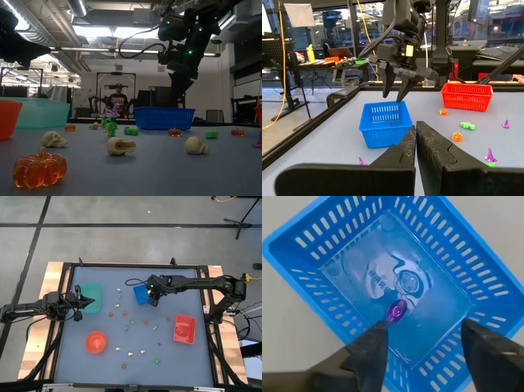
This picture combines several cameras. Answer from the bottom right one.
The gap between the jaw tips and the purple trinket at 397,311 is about 3.2 in.
